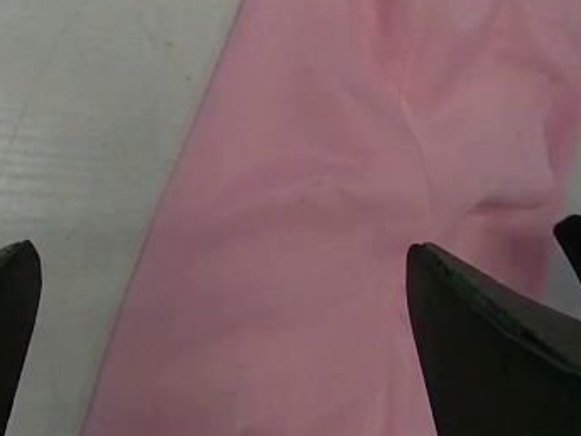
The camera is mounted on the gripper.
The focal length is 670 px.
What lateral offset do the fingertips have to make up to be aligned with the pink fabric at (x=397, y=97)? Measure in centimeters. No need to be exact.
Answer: Should be 8 cm right.
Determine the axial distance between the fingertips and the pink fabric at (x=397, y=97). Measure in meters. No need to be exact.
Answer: 0.16 m from the fingertips.
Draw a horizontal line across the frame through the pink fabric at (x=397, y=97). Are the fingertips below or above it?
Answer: In the frame, the fingertips are below the pink fabric at (x=397, y=97).
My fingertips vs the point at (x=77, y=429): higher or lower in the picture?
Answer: In the picture, the fingertips appear higher than the point at (x=77, y=429).
